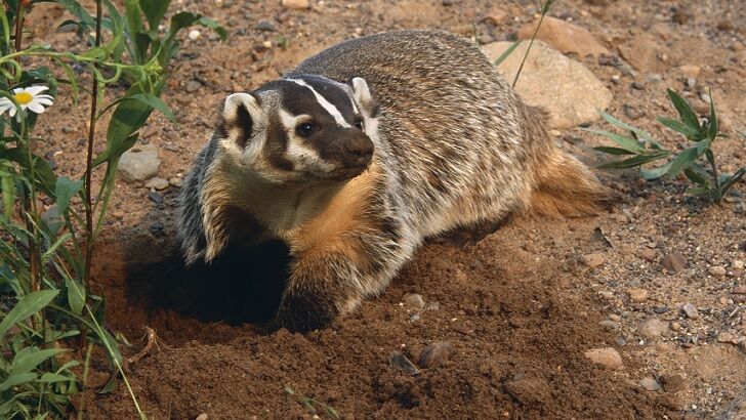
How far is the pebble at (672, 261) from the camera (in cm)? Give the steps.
Edges: (661, 262), (687, 262)
True size ≈ 11.8 cm
Apparent size = 687 - 661 = 26 px
Focal length ≈ 1060 px
Distance = focal length × true size / apparent size = 1060 × 11.8 / 26 = 481.1 cm
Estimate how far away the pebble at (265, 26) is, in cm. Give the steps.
Edges: (255, 26), (276, 27)
True size ≈ 13.4 cm
Apparent size = √((276 - 255)² + (27 - 26)²) = 21 px
Distance = focal length × true size / apparent size = 1060 × 13.4 / 21 = 676.4 cm
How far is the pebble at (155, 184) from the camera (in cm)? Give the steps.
Edges: (146, 181), (169, 185)
True size ≈ 12.3 cm
Apparent size = √((169 - 146)² + (185 - 181)²) = 23 px
Distance = focal length × true size / apparent size = 1060 × 12.3 / 23 = 566.9 cm
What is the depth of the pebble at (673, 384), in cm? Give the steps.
Edges: (659, 382), (686, 381)
True size ≈ 9.7 cm
Apparent size = √((686 - 659)² + (382 - 381)²) = 27 px
Distance = focal length × true size / apparent size = 1060 × 9.7 / 27 = 380.8 cm
